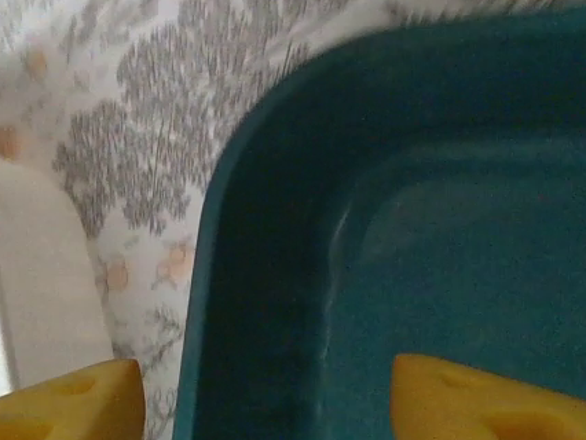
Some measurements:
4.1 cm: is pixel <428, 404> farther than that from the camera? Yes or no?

Yes.

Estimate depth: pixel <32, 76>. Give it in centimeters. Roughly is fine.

25 cm.

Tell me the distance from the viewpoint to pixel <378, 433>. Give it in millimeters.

173 mm.

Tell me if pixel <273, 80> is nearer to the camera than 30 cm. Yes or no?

Yes.

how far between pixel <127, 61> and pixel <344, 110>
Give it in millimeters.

126 mm.

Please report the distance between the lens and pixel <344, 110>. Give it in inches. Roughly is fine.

6 in.

